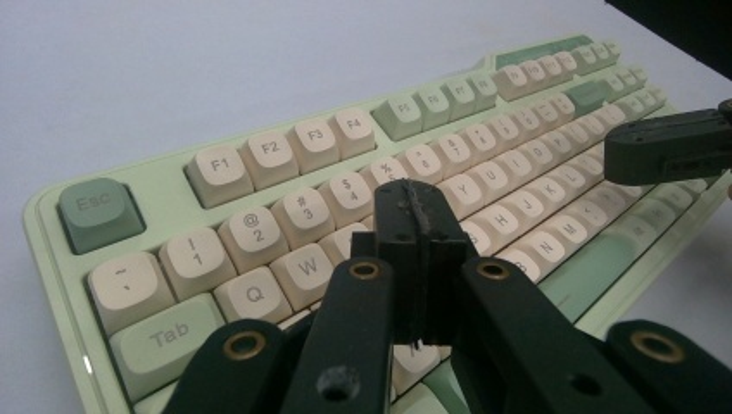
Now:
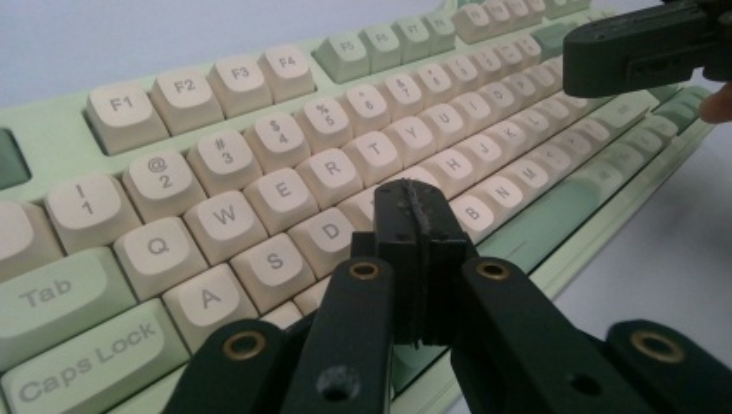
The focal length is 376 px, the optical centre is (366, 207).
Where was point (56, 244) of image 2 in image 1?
[168, 287]
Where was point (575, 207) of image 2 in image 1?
[613, 262]
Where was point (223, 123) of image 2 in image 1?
[299, 178]
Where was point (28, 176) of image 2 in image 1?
[143, 227]
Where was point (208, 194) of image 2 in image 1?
[289, 245]
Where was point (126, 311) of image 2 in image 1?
hidden
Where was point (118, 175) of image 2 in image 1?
[214, 226]
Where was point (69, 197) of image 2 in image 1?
[183, 249]
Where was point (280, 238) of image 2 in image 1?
hidden
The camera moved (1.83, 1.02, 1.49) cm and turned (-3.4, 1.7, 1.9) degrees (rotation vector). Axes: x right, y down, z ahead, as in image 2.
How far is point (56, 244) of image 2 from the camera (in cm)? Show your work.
In image 1: (168, 287)
Lens distortion: small
Corrected for the turn = (168, 287) rotated by (3.4, -1.7, -1.9) degrees = (158, 272)
Parallax in x = 158 - 56 = 102 px
Pixels from centre = 158 - 366 = -208 px
Depth = (focal length * move right - pixels from centre * move ahead) / parallax = (376 * 1.83 - (-208) * 1.49) / 102 = (688.08 - (-309.92)) / 102 = 998 / 102 = 9.8 cm
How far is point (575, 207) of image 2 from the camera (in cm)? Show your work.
In image 1: (613, 262)
Lens distortion: small
Corrected for the turn = (613, 262) rotated by (3.4, -1.7, -1.9) degrees = (597, 231)
Parallax in y = 231 - 207 = 24 px
Pixels from centre = 231 - 207 = 24 px
Depth = (focal length * move down - pixels from centre * move ahead) / parallax = (376 * 1.02 - 24 * 1.49) / 24 = (383.52 - 35.76) / 24 = 347.76 / 24 = 14.5 cm
